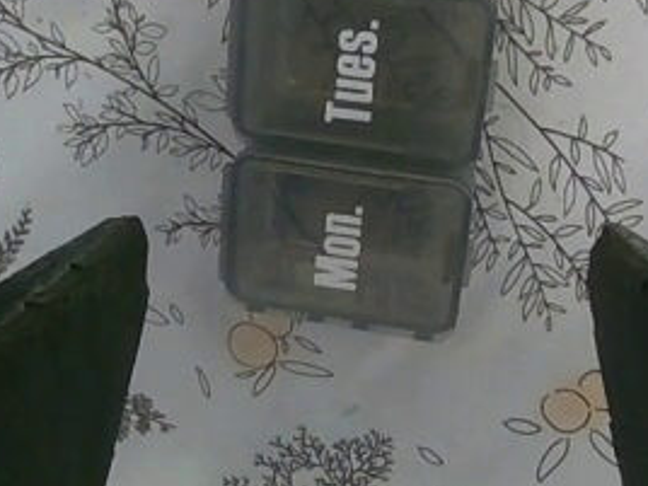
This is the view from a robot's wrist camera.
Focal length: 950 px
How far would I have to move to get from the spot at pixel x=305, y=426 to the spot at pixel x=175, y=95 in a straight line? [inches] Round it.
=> 3 in
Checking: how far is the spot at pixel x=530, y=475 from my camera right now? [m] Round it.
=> 0.19 m
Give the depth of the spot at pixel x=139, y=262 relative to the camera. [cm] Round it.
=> 15 cm
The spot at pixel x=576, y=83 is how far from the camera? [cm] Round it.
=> 15 cm
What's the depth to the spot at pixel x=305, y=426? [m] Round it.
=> 0.19 m
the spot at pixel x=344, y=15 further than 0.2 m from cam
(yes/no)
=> no
